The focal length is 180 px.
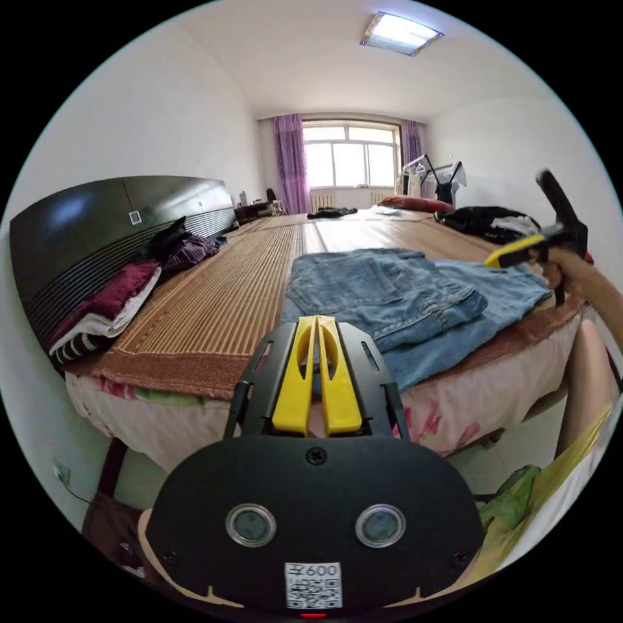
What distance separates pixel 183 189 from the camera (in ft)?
5.444

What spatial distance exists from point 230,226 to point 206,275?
273.6cm

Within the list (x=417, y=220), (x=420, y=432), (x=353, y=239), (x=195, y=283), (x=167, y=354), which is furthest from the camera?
(x=417, y=220)

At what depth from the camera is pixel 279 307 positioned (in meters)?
0.536

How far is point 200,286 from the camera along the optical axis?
75.2 centimetres

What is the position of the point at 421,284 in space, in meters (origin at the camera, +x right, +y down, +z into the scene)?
(0.286, -0.093, 0.443)

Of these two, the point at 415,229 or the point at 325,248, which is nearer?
the point at 325,248

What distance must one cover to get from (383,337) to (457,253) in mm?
1007

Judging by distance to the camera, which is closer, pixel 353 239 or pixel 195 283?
pixel 195 283

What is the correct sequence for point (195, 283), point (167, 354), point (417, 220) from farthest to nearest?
point (417, 220) → point (195, 283) → point (167, 354)

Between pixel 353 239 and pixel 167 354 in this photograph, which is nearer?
pixel 167 354

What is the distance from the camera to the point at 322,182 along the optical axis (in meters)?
5.211

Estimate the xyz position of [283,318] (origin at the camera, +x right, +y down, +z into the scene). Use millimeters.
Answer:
(-79, 0, 443)

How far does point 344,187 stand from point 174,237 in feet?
19.551

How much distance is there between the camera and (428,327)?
34.7 centimetres

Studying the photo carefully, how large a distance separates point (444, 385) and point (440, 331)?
118mm

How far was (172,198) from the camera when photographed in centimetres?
148.9

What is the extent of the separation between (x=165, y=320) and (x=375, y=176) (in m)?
7.097

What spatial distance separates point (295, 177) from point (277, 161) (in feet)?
2.840

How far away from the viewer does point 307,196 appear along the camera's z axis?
5.265 meters

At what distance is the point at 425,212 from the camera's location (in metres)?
2.201

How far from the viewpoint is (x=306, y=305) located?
0.471 meters

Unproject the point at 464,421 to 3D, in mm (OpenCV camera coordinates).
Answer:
(319, 218, 276)
